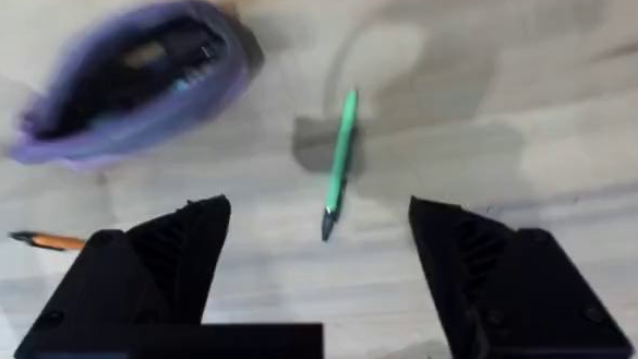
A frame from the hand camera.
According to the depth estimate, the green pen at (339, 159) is 35.8 cm from the camera.
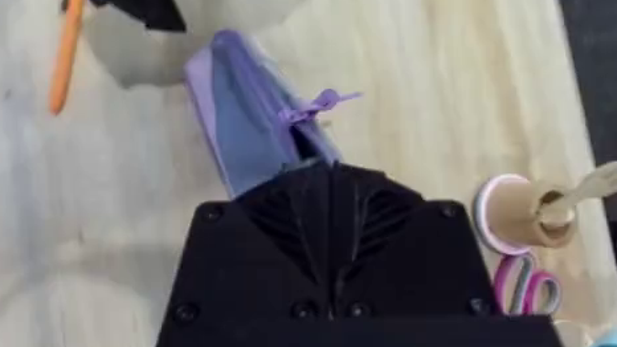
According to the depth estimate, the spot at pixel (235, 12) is 42.5 cm from the camera.
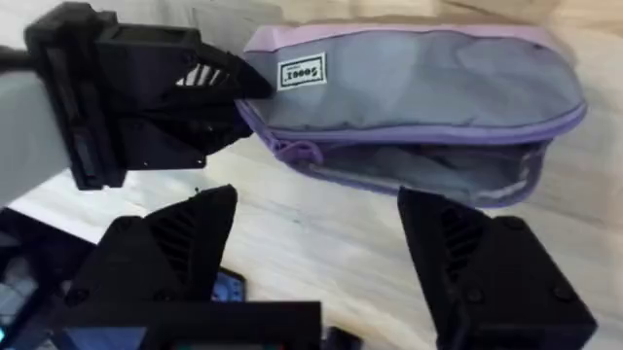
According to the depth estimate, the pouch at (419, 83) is 20.1 cm from the camera.
